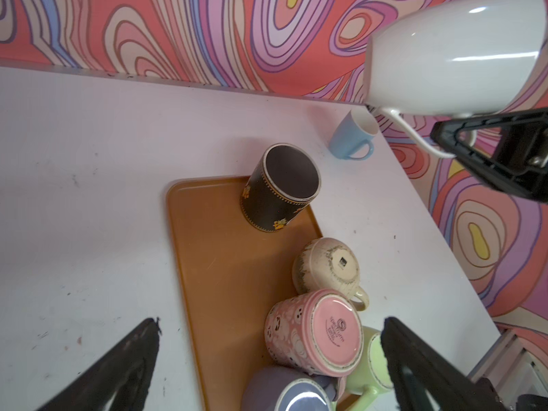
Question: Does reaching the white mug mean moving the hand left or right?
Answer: right

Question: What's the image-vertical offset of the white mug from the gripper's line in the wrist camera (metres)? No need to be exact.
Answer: 0.10 m up

